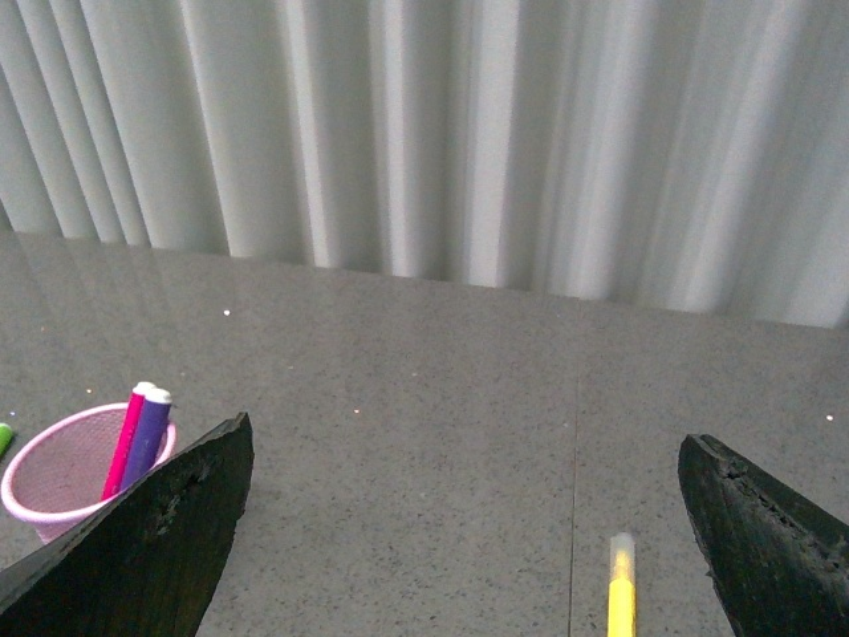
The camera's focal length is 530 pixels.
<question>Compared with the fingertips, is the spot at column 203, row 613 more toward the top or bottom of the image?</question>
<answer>Bottom.</answer>
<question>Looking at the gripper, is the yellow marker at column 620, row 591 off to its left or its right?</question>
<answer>Right.</answer>
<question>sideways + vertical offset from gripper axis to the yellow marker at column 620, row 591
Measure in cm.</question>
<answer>Right: 11.1 cm, down: 23.1 cm.</answer>
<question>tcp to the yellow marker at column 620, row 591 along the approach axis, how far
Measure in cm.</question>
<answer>~12.0 cm.</answer>
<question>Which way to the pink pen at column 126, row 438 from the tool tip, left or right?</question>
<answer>Left.</answer>
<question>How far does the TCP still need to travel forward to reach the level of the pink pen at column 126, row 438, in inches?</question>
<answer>~6.4 in.</answer>
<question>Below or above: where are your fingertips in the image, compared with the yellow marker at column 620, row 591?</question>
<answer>Above.</answer>
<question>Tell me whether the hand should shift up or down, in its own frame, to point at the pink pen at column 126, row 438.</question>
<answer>Down.</answer>
